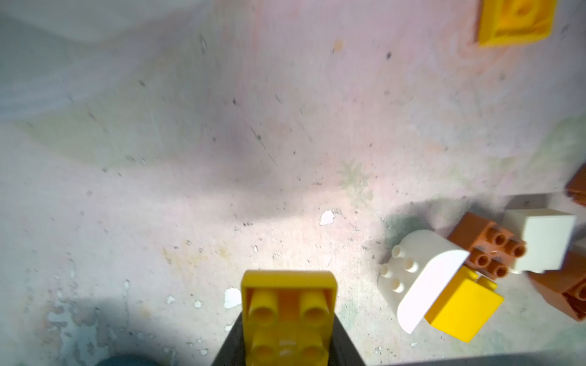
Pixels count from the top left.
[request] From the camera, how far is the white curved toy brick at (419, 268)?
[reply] 0.133 m
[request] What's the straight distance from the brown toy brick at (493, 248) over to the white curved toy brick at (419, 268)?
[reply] 0.056 m
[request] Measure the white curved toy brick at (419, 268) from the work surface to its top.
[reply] 0.030 m
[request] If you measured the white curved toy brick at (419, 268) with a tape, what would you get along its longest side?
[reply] 0.057 m
